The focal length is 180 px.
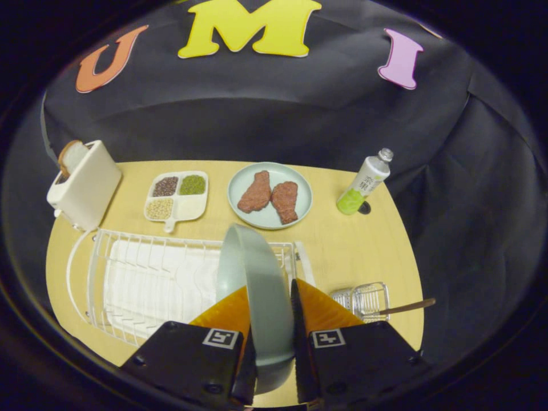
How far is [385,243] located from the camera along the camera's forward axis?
16.41 inches

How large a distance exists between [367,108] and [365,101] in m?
0.035

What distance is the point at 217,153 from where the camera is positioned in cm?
60.2

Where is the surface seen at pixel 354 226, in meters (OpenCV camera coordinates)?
(0.209, 0.061, 0.444)

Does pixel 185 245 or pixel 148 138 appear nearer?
pixel 185 245

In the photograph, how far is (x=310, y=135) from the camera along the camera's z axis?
573mm

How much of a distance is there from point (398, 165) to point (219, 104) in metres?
0.788

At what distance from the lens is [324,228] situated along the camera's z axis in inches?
17.06

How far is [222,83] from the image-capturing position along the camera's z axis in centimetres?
38.1

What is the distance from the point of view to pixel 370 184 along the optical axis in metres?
0.350

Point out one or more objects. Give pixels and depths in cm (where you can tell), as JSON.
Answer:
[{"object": "white wire dish rack", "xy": [148, 279]}, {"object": "wooden table", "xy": [353, 250], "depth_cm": 39.6}, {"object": "small wire basket", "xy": [363, 300]}, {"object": "pale grey-green plate", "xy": [258, 285], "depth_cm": 9.7}, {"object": "wooden-handled spoon", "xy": [407, 306]}, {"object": "green-labelled bottle", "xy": [366, 182], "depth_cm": 35.3}]

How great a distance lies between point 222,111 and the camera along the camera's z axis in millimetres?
464

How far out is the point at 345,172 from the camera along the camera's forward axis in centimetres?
57.8

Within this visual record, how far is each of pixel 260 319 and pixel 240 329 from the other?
13 millimetres

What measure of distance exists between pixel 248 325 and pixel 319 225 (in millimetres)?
382

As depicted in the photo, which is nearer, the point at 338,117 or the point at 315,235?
the point at 315,235

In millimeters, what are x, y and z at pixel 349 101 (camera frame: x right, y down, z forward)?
(235, -379, 456)
